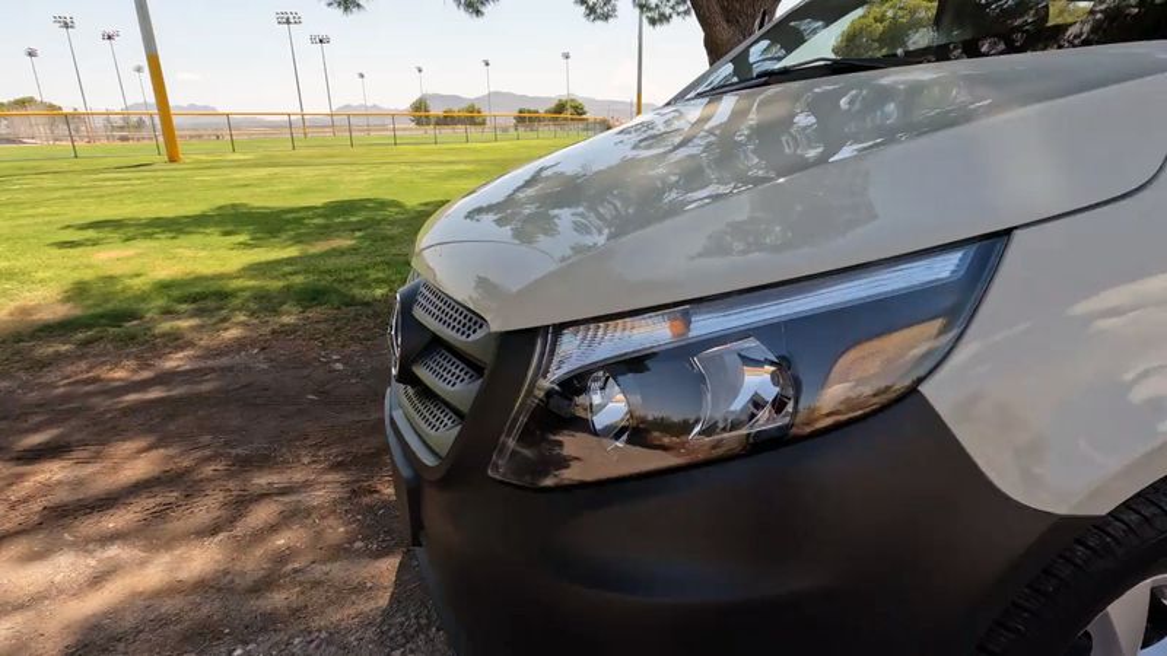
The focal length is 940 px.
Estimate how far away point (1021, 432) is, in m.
1.199
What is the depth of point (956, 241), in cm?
124.5
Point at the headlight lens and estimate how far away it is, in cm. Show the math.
Location: (740, 371)
Endpoints: (499, 445), (981, 292)
Span in pixels = √((981 - 499)² + (445 - 292)²) = 506 px
Real span ≈ 66.6 cm
Distance from the camera = focal length · real span / span in pixels = 940 · 66.6 / 506 = 123.7 cm
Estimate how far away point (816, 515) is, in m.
1.190
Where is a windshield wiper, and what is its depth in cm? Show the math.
Location: (813, 63)
Endpoints: (693, 95), (927, 60)
Span in pixels = √((927 - 693)² + (95 - 60)²) = 237 px
Real span ≈ 53.7 cm
Distance from the camera = focal length · real span / span in pixels = 940 · 53.7 / 237 = 213.0 cm
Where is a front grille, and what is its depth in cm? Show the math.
Location: (444, 366)
Endpoints: (436, 455), (448, 296)
Span in pixels = √((448 - 436)² + (455 - 296)²) = 159 px
Real span ≈ 25.1 cm
Distance from the camera = focal length · real span / span in pixels = 940 · 25.1 / 159 = 148.4 cm
